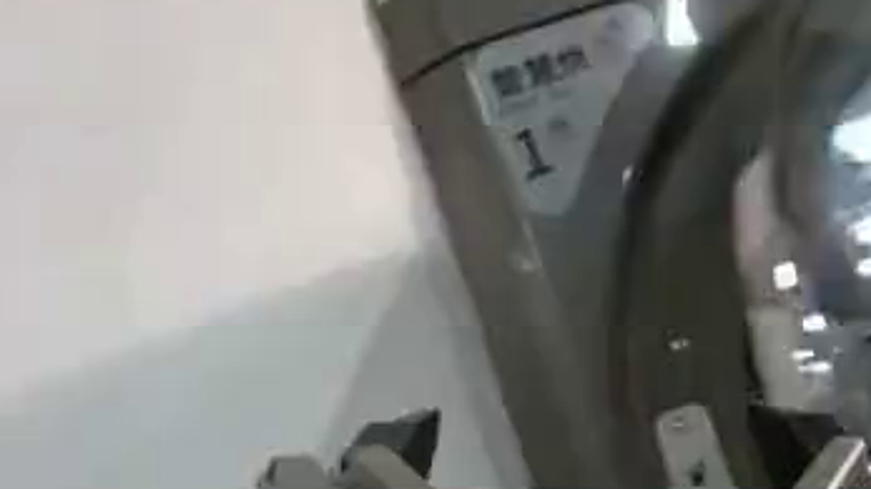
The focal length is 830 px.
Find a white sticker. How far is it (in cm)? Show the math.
Location: (548, 76)
Edges: (476, 53), (604, 117)
Span in the image = sqrt((604 - 476)^2 + (117 - 53)^2) = 143 px
Physical span: about 9.0 cm
Depth = focal length * physical span / span in the image = 830 * 9.0 / 143 = 52.2 cm
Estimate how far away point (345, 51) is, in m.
1.351
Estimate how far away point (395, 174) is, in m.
1.302
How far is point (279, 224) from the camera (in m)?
1.257
